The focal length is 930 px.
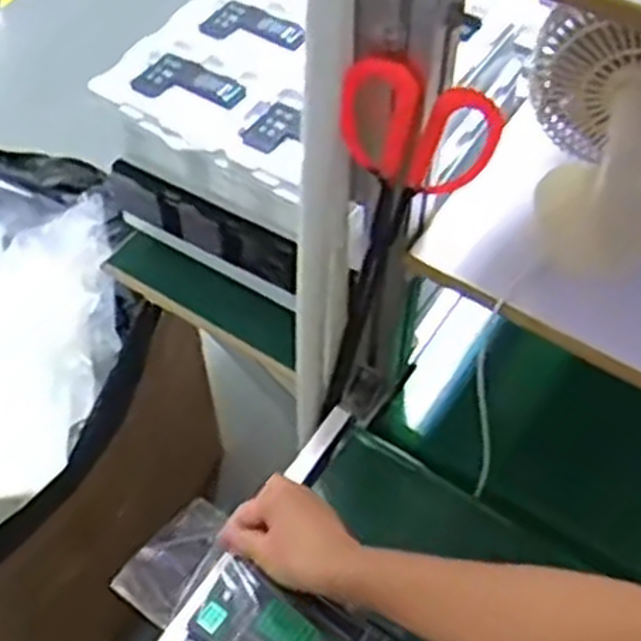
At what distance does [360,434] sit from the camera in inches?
31.34

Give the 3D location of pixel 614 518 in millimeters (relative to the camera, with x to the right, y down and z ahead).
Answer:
(251, 169, 820)

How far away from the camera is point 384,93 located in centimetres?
57.4

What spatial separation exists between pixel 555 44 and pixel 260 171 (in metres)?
0.27

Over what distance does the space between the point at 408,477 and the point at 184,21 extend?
472mm

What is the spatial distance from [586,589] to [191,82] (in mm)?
542

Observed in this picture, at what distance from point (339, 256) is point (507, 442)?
0.787ft

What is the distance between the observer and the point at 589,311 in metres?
0.76

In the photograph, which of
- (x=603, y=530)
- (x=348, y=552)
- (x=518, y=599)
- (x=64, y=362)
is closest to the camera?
(x=518, y=599)

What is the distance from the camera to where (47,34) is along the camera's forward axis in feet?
7.88

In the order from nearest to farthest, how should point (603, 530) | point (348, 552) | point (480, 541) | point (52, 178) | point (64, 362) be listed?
1. point (348, 552)
2. point (480, 541)
3. point (603, 530)
4. point (64, 362)
5. point (52, 178)

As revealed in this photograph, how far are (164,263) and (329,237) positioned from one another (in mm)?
331

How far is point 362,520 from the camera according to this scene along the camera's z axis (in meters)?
0.78

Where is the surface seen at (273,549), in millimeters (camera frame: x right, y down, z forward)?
(-34, 160, 662)

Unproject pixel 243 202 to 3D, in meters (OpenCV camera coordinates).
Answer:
(-0.069, -0.106, 0.821)

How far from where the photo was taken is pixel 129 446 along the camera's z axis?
1.19 m

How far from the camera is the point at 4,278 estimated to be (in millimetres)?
1109

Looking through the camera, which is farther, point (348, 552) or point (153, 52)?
point (153, 52)

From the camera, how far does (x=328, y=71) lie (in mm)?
561

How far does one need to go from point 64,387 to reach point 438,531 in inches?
19.84

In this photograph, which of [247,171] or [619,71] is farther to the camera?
[247,171]

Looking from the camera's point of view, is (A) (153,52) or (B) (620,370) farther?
(A) (153,52)

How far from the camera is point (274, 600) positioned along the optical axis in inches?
27.08
